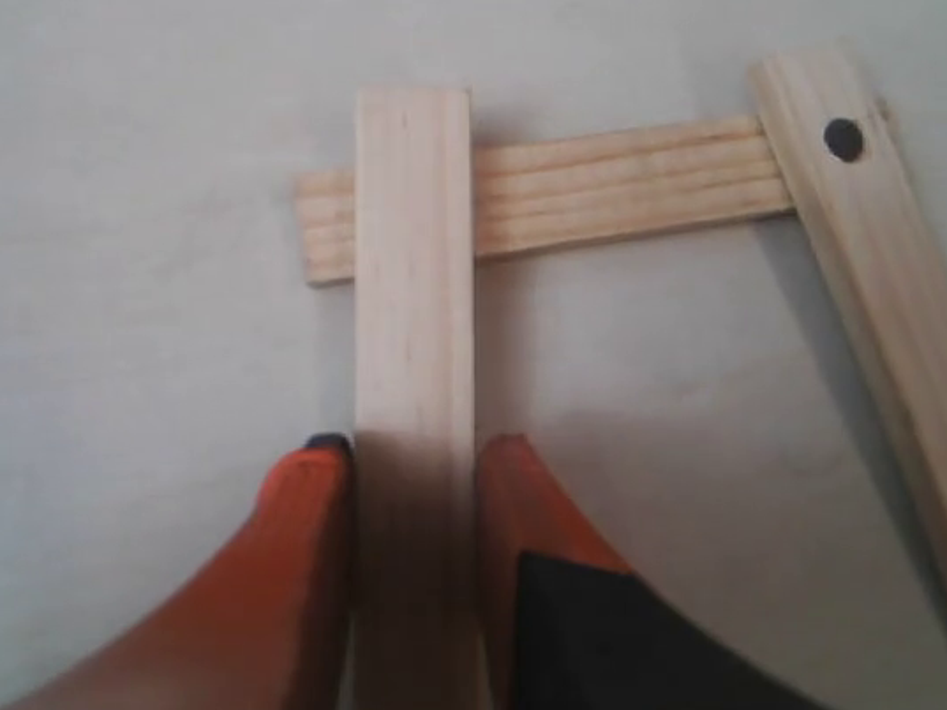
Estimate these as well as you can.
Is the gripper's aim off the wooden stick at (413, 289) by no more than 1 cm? No
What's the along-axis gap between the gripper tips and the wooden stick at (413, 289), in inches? About 0.5 in
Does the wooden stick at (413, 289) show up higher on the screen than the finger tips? Yes
